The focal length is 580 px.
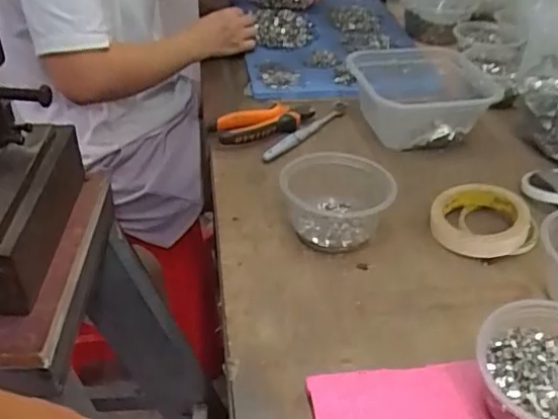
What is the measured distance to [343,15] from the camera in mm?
1030

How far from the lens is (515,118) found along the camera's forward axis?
32.18 inches

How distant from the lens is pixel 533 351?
16.46 inches

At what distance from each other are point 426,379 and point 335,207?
0.726 ft

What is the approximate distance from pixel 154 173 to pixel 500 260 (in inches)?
23.53

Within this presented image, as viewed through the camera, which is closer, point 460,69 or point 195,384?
point 460,69

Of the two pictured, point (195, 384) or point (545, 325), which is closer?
point (545, 325)

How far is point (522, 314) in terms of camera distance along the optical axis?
0.437 meters

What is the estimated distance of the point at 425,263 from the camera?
22.61 inches

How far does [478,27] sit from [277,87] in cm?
37.6

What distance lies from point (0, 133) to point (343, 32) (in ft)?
2.129

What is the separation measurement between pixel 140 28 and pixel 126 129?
0.167 meters

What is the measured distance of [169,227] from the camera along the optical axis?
1022 millimetres

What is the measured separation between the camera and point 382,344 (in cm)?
48.5

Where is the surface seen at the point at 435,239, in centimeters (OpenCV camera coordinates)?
(16.4, 3.1, 60.7)

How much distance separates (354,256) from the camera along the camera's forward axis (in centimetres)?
57.6

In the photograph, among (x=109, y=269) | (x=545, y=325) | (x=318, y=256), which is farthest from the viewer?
(x=109, y=269)

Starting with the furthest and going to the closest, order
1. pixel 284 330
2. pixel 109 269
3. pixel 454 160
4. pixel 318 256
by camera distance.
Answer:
1. pixel 109 269
2. pixel 454 160
3. pixel 318 256
4. pixel 284 330

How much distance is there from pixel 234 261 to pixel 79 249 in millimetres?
183

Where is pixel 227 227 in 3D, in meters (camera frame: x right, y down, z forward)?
(-0.054, 0.019, 0.617)

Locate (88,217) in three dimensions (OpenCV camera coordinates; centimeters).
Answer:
(-21.9, 0.9, 67.7)

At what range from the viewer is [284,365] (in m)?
0.473

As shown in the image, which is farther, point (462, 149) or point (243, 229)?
point (462, 149)
